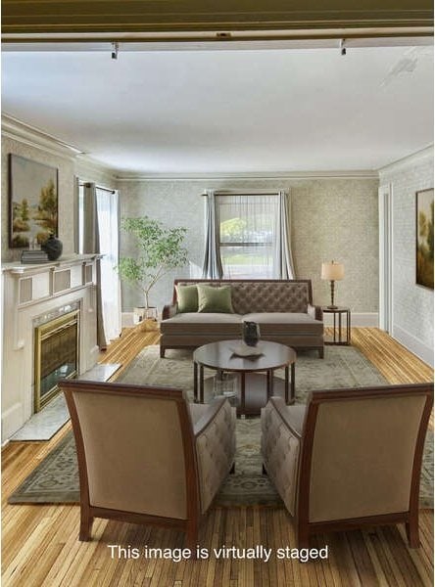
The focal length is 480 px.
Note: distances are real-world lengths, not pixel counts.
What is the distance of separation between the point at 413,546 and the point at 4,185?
3.86 m

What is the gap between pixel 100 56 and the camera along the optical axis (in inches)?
104

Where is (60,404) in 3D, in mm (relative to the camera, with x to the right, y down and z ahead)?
(-1398, 989, 4301)

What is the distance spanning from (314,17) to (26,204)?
3.78 meters

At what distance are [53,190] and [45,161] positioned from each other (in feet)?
0.96

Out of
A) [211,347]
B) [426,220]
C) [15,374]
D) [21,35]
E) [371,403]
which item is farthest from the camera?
[426,220]

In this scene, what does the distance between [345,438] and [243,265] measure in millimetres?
5914

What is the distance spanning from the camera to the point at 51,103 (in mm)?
3611

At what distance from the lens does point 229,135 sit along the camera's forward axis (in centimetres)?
483

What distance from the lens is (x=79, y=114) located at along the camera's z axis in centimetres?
398

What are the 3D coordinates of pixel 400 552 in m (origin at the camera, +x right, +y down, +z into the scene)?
(0.83, 1.17, 2.19)

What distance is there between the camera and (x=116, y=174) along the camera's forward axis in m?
7.72

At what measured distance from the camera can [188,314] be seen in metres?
6.16

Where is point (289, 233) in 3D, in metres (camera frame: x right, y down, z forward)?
(1.15, -0.96, 7.74)

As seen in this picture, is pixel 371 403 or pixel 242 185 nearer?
pixel 371 403

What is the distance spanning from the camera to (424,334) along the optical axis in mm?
5695

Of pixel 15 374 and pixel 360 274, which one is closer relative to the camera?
pixel 15 374

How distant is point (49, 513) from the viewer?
2568 mm

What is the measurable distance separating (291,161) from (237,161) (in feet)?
2.43

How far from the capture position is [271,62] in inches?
109

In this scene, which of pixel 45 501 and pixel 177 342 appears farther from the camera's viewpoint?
pixel 177 342

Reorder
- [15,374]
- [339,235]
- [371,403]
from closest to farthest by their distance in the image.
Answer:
[371,403], [15,374], [339,235]

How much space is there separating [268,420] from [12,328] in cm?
212
